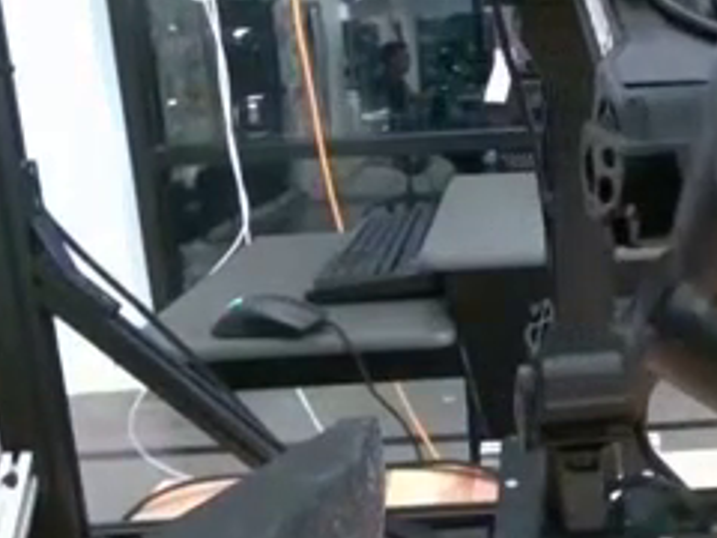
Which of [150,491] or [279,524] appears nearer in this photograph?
[279,524]

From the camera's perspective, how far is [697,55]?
1.188 ft

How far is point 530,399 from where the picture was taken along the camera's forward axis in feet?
2.121

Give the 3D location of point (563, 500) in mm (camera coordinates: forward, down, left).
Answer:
(639, 157, -138)

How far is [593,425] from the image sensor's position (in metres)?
0.629

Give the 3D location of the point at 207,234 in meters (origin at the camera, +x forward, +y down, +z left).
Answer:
(3.861, -0.128, 0.539)

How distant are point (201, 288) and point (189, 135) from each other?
8.676 feet

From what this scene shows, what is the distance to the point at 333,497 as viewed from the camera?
8.8 centimetres

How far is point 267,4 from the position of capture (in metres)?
3.618

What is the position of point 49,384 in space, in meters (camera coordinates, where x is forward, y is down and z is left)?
(0.675, 0.074, 0.192)

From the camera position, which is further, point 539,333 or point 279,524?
point 539,333

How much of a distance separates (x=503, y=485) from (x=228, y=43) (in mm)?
3179

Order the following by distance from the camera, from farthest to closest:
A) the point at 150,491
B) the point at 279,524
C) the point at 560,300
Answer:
1. the point at 150,491
2. the point at 560,300
3. the point at 279,524

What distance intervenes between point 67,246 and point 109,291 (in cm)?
3.8

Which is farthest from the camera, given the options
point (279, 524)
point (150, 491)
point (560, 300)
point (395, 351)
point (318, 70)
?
point (318, 70)

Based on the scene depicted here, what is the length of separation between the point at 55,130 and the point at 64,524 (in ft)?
9.997

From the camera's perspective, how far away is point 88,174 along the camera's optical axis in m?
3.672

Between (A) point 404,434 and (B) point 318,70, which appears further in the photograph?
(B) point 318,70

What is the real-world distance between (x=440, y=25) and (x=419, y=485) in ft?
9.575

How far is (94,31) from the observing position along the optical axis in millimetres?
3656

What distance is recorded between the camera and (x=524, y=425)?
0.659 metres

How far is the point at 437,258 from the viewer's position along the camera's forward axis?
1.010 m

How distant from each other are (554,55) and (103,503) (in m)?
0.501
